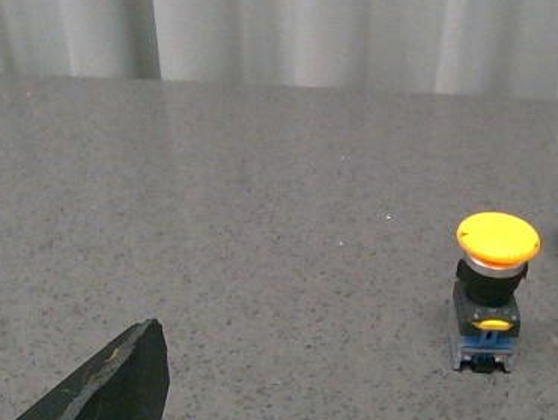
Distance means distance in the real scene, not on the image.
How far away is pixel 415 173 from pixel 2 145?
0.371m

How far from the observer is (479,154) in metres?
0.525

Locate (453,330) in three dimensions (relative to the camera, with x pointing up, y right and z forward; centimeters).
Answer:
(-6.3, 9.1, 30.5)

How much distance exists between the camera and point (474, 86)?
66.2 centimetres

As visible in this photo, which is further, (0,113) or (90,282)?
(0,113)

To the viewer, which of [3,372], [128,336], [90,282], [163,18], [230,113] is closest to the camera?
[128,336]

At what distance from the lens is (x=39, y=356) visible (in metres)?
0.324

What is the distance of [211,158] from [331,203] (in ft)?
0.430

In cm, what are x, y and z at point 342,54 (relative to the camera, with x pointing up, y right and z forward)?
(17.6, 7.2, 67.6)

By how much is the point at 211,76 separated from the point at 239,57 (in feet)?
0.131

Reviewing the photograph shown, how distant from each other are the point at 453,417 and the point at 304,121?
384mm

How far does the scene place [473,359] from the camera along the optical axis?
0.296 m

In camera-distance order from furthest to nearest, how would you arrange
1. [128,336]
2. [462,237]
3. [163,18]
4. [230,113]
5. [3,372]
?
[163,18]
[230,113]
[3,372]
[462,237]
[128,336]

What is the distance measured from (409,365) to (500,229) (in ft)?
0.277

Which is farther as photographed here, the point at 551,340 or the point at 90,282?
the point at 90,282

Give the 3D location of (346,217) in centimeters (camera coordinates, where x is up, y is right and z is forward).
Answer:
(-0.5, 5.0, 43.6)

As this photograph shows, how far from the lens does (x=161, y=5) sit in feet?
2.193

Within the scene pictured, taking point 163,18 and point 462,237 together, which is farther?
point 163,18

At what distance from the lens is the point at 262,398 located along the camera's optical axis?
0.952 ft

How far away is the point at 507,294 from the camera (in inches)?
10.83

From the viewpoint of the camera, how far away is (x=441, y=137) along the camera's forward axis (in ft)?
1.845

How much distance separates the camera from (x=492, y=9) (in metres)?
0.623

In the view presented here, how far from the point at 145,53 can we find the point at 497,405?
0.598 metres
